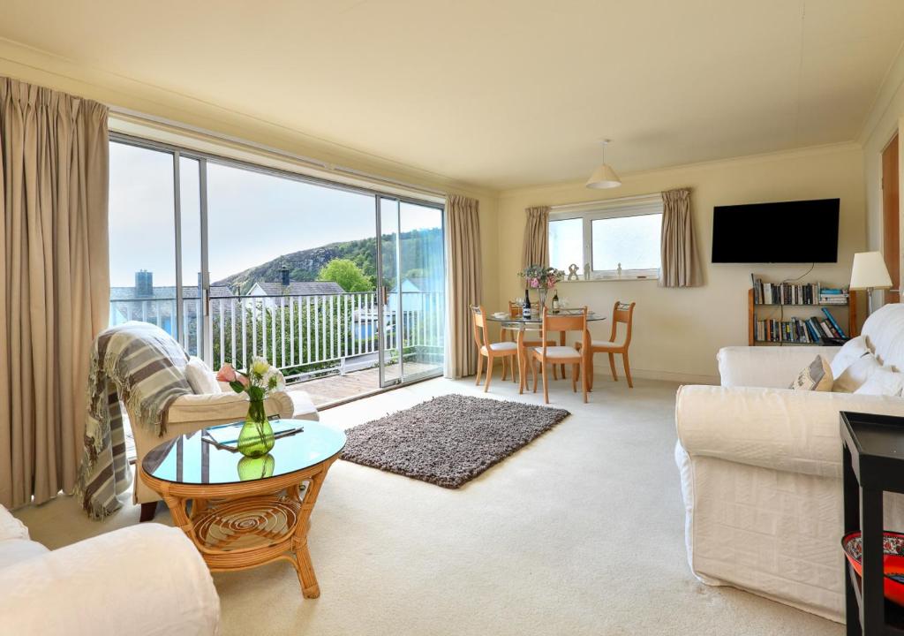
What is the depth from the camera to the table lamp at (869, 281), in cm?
276.5
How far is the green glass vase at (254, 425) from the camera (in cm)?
192.0
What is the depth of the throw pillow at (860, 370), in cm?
203.1
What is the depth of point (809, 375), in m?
1.979
